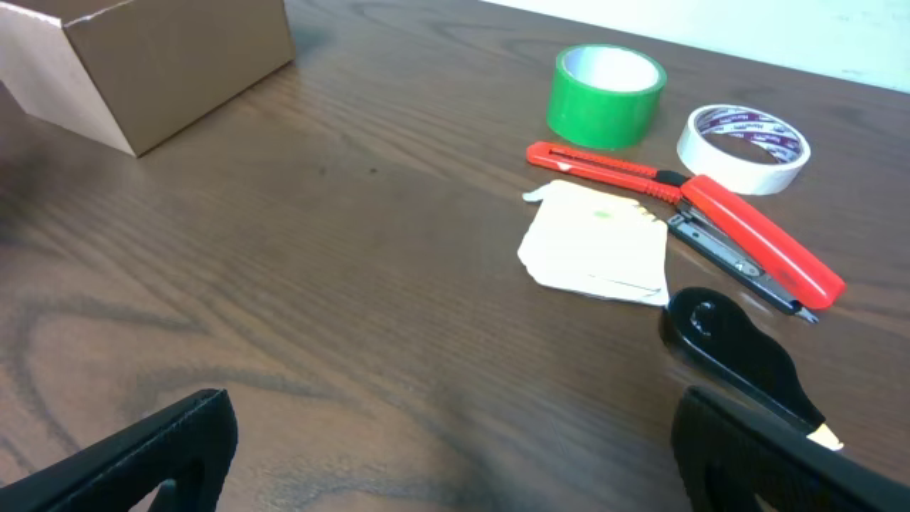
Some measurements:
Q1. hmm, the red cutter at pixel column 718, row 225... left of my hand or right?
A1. right

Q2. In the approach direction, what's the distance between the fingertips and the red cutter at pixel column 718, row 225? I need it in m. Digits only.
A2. 0.192

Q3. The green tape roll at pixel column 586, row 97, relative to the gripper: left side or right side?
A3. right

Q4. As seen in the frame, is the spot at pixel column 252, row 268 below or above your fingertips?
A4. above

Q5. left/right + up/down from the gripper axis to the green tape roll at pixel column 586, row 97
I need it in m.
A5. 0.102 to the right / 0.034 up

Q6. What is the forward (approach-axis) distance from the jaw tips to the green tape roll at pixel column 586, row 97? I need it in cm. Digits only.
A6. 29.8

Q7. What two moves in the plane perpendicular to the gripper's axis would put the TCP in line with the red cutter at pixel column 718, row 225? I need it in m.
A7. 0.162 to the right / 0.029 down

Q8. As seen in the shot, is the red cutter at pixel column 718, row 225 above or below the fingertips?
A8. above

